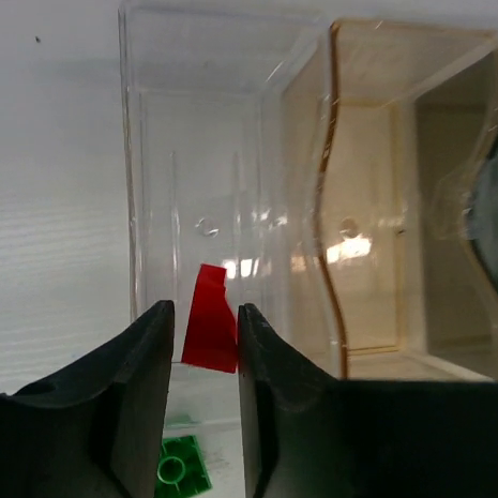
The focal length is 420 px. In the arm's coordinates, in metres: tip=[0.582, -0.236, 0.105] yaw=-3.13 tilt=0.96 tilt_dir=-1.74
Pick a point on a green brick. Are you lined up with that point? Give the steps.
Green brick: pixel (181, 476)
Spot straight below the gripper: (203, 311)
Offset right in the picture ≈ 0.002 m
Offset up in the picture ≈ -0.082 m
Picture right, in the arm's axes = (cos(yaw), sin(yaw)) = (cos(-3.13), sin(-3.13)) = (-1.000, -0.012)
Picture up, in the arm's axes = (-sin(yaw), cos(yaw)) = (0.012, -1.000)
Move = offset right × picture right + offset up × picture up = 0.002 × (-1.000, -0.012) + (-0.082) × (0.012, -1.000) = (-0.003, 0.082) m
Target = tip + move = (0.582, -0.236) + (-0.003, 0.082) = (0.579, -0.154) m
Length of the move = √((-0.003)² + 0.082²) = 0.082 m
Lined up (within 0.02 m)? 0.082 ≥ 0.02, so no
